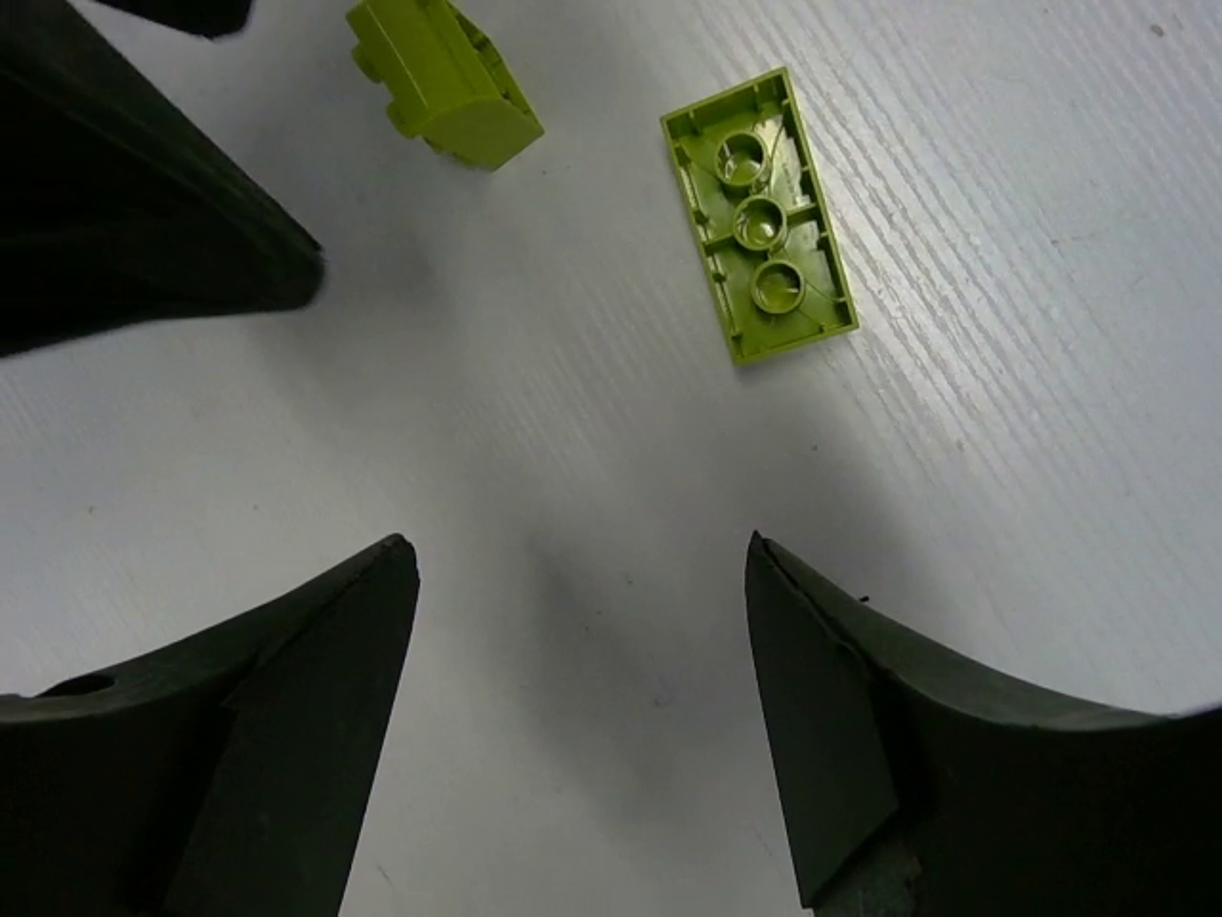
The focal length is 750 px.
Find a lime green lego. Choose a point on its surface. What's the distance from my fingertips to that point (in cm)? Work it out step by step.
Where the fingertips would meet: at (579, 553), depth ≈ 14.9 cm
Lime green lego: at (739, 153), depth ≈ 18.8 cm
Ahead = object depth - fingertip depth = 18.8 - 14.9 = 3.9 cm
Right of the fingertips ≈ 3.9 cm
Down from the fingertips ≈ -9.6 cm
Straight-line distance = √(ahead² + right² + down²) = √(3.9² + 3.9² + (-9.6)²) = 11.1 cm
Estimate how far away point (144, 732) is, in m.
0.063
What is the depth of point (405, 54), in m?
0.171
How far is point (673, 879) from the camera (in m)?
0.243
